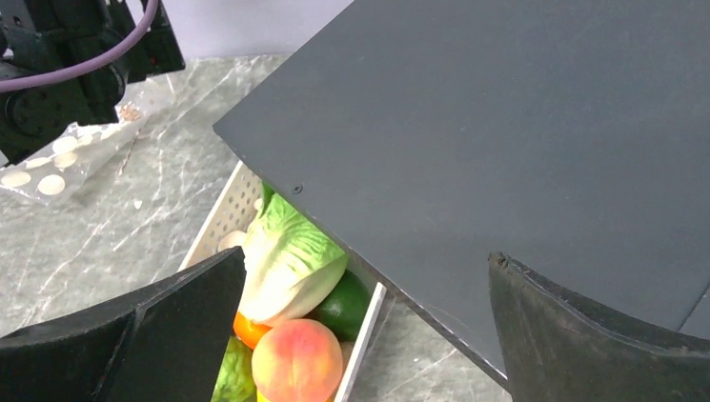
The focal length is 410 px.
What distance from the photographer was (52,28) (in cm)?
34.0

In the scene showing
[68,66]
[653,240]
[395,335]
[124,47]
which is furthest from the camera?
[395,335]

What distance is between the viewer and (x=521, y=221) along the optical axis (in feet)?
0.552

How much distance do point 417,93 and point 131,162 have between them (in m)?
0.540

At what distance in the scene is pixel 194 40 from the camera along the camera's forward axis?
2.232 feet

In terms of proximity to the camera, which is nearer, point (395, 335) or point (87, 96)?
point (87, 96)

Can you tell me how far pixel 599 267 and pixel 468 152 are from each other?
78 millimetres

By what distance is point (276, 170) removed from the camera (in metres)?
0.238

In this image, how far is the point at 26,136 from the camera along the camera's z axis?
1.098 ft

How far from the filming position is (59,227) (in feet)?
1.964

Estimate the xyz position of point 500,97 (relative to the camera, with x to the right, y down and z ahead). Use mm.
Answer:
(75, -53, 208)

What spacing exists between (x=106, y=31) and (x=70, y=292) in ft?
1.159

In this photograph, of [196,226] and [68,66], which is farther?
[196,226]

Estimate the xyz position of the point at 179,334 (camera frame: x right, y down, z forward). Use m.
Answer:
(-0.043, 0.033, 0.104)

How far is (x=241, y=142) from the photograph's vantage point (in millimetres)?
263

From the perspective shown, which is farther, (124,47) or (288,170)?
(124,47)

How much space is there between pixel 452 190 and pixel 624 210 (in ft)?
0.230

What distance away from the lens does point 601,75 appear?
0.636ft

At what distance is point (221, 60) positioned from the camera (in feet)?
2.282

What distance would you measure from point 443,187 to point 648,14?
14.3cm

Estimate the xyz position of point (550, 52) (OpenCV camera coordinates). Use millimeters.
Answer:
(104, -79, 214)

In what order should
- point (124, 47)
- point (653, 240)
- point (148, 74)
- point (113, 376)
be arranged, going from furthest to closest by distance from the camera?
point (148, 74)
point (124, 47)
point (653, 240)
point (113, 376)

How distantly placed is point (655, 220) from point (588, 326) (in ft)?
0.336
